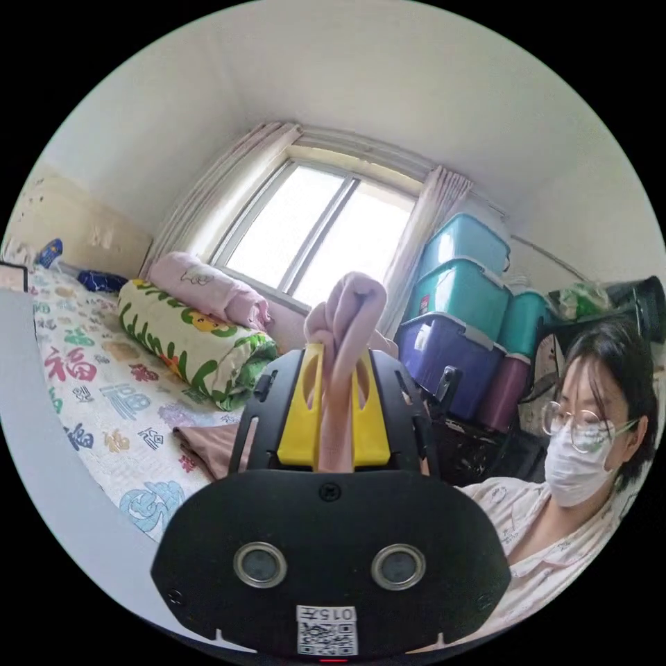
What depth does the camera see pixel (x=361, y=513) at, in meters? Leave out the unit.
0.041
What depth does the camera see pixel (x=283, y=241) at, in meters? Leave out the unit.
1.651
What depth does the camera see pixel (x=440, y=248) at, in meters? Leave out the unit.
0.966
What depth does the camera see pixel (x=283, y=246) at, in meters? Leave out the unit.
1.648
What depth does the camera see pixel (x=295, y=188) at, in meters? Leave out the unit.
1.674
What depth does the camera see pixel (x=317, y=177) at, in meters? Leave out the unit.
1.675
